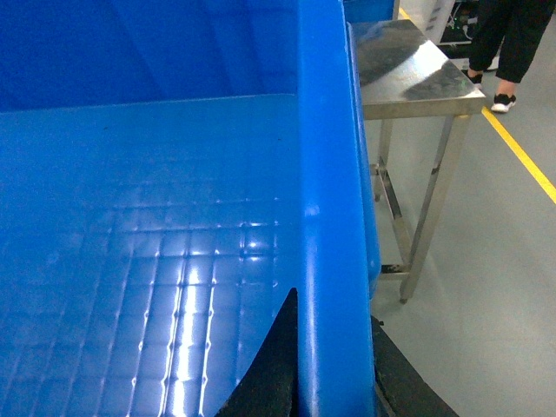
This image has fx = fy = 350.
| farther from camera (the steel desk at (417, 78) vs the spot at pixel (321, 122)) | the steel desk at (417, 78) |
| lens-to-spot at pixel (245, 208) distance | 26.8 centimeters |
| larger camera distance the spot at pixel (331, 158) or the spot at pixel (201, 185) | the spot at pixel (201, 185) |
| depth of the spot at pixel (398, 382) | 6.6 centimeters |
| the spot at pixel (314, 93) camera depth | 10.0 centimeters |
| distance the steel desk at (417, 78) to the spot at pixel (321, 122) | 80.3 centimeters |
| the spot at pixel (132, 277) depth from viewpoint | 25.1 centimeters |
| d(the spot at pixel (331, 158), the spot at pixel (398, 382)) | 5.4 centimeters |
